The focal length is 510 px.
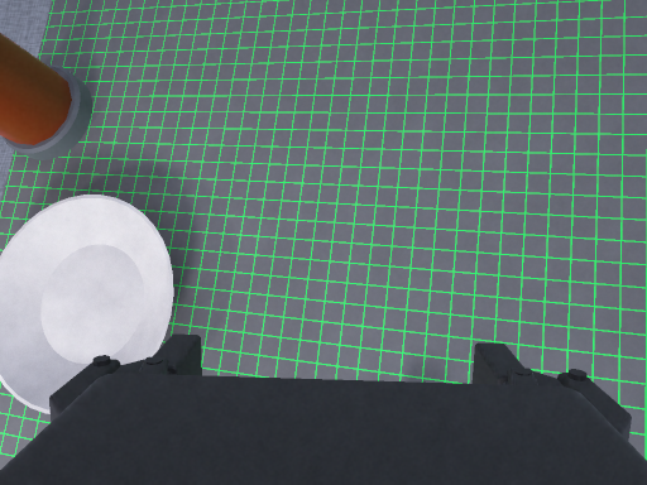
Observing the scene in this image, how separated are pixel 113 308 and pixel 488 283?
30.2cm

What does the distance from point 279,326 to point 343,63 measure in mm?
224

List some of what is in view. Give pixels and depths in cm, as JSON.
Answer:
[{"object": "plate", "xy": [80, 293], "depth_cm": 44.0}]

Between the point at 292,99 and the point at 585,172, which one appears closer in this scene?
the point at 585,172

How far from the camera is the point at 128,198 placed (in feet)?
1.490

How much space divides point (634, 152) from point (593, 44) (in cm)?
8.9

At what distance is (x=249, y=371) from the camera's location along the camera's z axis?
0.393 meters

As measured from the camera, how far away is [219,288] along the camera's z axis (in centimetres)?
41.4

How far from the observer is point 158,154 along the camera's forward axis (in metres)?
0.456

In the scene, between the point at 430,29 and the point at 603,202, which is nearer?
the point at 603,202

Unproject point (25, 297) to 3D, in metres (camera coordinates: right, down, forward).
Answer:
(-0.259, 0.048, 0.447)

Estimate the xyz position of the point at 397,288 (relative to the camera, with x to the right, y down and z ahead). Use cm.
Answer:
(5.5, 3.4, 37.9)

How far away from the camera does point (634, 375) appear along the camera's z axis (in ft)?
1.082

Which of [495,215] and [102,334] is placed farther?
[102,334]

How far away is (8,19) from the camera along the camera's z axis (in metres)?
1.724

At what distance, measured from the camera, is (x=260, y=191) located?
42.4 centimetres

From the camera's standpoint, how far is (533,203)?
0.368 meters

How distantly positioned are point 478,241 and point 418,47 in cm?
16.8
